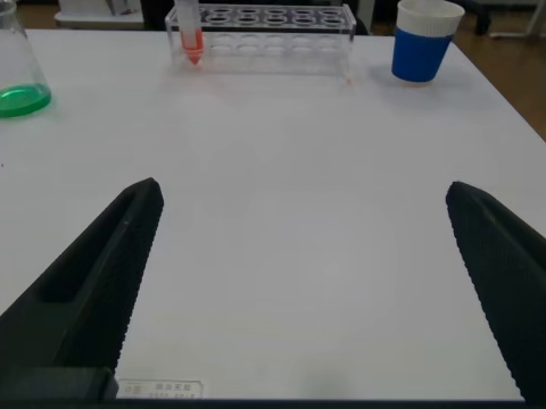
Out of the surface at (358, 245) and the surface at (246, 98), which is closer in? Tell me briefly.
The surface at (358, 245), by the look of it.

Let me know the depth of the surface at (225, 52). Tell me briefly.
Looks like 0.487 meters.

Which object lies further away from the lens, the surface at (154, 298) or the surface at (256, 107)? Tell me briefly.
the surface at (256, 107)

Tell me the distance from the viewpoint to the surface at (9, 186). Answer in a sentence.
It's roughly 0.338 meters from the lens.

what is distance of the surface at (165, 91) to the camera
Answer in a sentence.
The depth is 0.475 meters.

